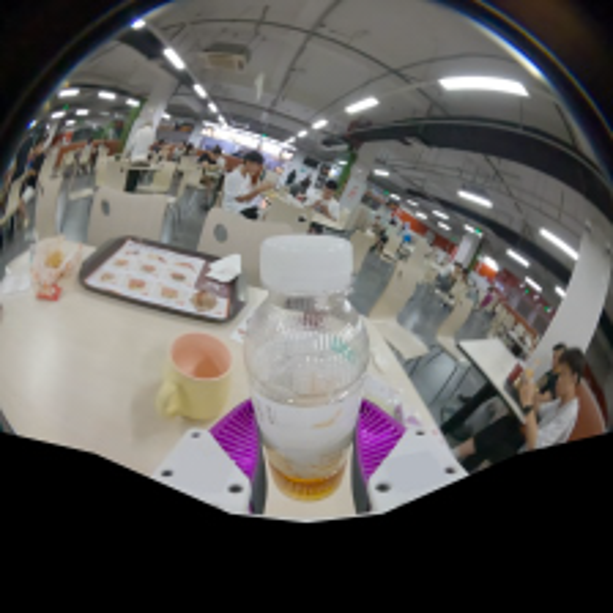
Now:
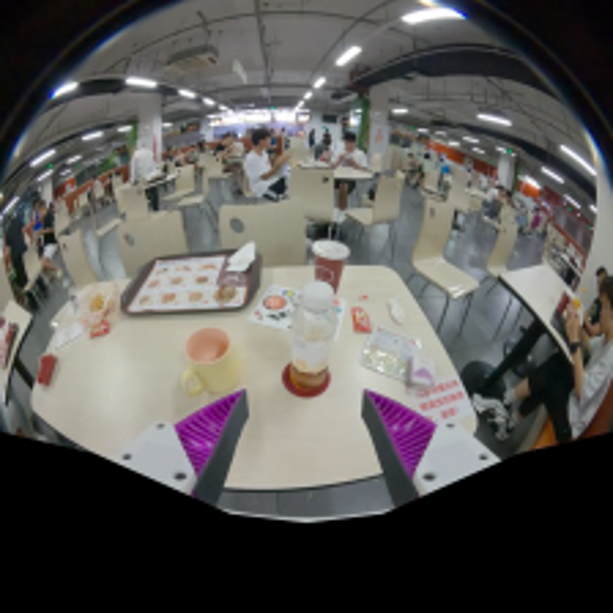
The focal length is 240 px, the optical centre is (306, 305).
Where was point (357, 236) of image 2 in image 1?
hidden
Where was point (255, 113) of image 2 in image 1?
[246, 135]
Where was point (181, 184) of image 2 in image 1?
[159, 179]
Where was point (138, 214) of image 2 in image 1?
[112, 193]
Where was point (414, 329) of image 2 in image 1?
[396, 379]
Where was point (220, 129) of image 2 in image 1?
[208, 140]
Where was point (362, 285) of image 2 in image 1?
hidden
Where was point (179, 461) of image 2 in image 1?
on the gripper
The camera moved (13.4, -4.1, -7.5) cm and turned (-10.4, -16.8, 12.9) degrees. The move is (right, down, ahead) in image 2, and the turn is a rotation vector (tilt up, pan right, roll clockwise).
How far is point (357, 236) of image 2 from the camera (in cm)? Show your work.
In image 1: hidden, so can't triangulate
Depth ~ 280.7 cm
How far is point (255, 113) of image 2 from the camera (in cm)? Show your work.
In image 1: (246, 135)
Lens distortion: too large to triangulate
Depth ~ 532.1 cm
